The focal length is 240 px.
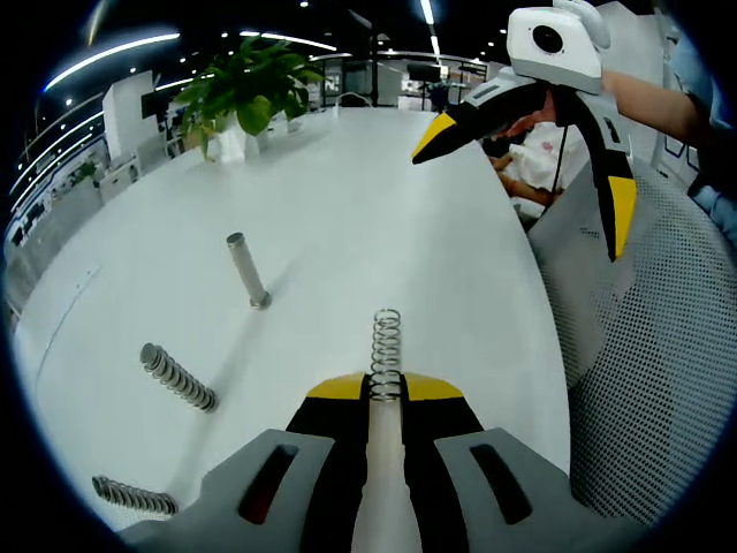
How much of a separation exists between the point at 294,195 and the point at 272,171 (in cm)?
14.1

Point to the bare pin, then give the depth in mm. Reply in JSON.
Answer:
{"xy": [248, 271], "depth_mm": 145}

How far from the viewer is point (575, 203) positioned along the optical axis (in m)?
0.186

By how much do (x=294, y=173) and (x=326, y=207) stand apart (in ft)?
0.511

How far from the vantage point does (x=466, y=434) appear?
0.191 feet

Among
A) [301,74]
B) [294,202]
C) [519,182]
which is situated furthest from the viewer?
[519,182]

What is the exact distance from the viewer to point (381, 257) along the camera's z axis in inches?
8.29

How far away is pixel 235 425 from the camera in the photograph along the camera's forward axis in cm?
9.9

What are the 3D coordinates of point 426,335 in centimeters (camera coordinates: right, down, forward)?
(3.1, 4.3, 15.2)

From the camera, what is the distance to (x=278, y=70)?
34.5 centimetres

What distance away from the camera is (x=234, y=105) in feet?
1.130

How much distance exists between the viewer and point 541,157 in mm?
678

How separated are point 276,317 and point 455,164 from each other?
425 mm

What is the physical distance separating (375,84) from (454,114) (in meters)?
1.754

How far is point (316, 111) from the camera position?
1.223 meters

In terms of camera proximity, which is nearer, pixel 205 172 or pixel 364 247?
pixel 364 247

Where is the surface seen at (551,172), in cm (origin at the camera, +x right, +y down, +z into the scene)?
(60.2, -34.0, 64.5)

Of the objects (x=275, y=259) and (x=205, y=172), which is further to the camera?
(x=205, y=172)
